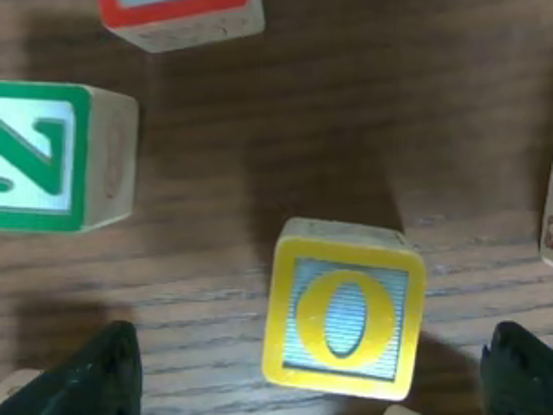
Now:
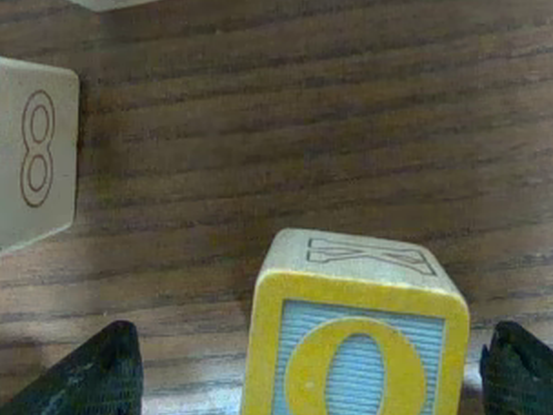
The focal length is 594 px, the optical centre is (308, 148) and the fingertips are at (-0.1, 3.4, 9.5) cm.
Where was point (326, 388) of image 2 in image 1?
[324, 321]
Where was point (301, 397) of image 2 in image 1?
[306, 327]
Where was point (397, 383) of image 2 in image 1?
[375, 317]
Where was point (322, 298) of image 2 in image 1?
[322, 257]
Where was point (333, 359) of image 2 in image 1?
[330, 301]
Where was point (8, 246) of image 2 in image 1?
[96, 223]
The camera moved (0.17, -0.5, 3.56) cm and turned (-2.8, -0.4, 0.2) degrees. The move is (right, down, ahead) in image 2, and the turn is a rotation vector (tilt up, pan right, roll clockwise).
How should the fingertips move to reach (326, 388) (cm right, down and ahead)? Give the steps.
Match in image 1: (324, 321)
Lens distortion: small
With the camera's turn undone = (324, 321) rotated by (2.8, 0.4, -0.2) degrees = (328, 290)
Shift in y = 290 - 388 = -98 px
Pixels from centre = 290 - 148 = 142 px
Depth = (focal length * move down - pixels from centre * move ahead) / shift = (594 * (-0.5) - 142 * 3.56) / (-98) = (-297 - 505.52) / (-98) = -802.52 / (-98) = 8.2 cm
Right of the camera = (x - centre x) * depth / focal length = (326 - 308) * 8.2 / 594 = 0.2 cm
Down from the camera = (y - centre y) * depth / focal length = (388 - 148) * 8.2 / 594 = 3.3 cm
Offset = (right, down, depth) - fingertips = (0.2, 3.3, 8.2) - (-0.1, 3.4, 9.5) = (0.3, -0.1, -1.3) cm
Would the fingertips close on that exact spot? yes
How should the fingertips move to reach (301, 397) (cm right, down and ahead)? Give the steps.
Match in image 1: (306, 327)
Lens distortion: small
With the camera's turn undone = (306, 327) rotated by (2.8, 0.4, -0.2) degrees = (311, 296)
Shift in y = 296 - 397 = -101 px
Pixels from centre = 296 - 148 = 148 px
Depth = (focal length * move down - pixels from centre * move ahead) / shift = (594 * (-0.5) - 148 * 3.56) / (-101) = (-297 - 526.88) / (-101) = -823.88 / (-101) = 8.2 cm
Right of the camera = (x - centre x) * depth / focal length = (301 - 308) * 8.2 / 594 = -0.1 cm
Down from the camera = (y - centre y) * depth / focal length = (397 - 148) * 8.2 / 594 = 3.4 cm
Offset = (right, down, depth) - fingertips = (-0.1, 3.4, 8.2) - (-0.1, 3.4, 9.5) = (0.0, 0.0, -1.3) cm
Would the fingertips close on that exact spot? yes
